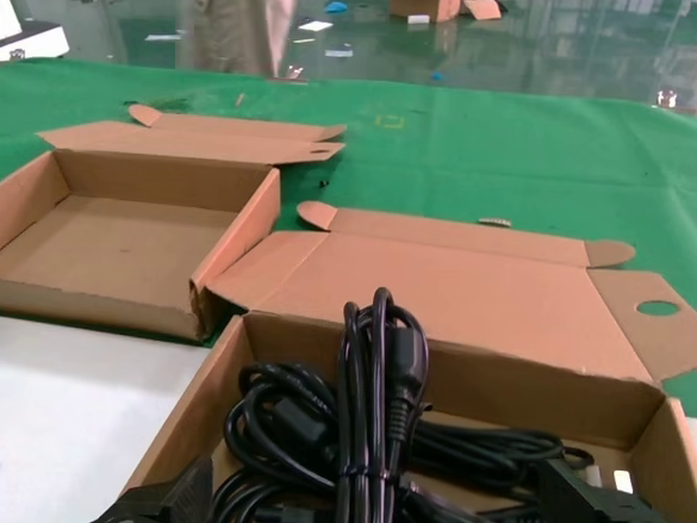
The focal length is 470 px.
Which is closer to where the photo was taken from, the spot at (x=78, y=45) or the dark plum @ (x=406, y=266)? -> not in the image
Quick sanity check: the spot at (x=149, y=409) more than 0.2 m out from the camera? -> yes
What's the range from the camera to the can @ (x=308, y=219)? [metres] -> can't see any can
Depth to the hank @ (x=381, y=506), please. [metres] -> 0.178 m
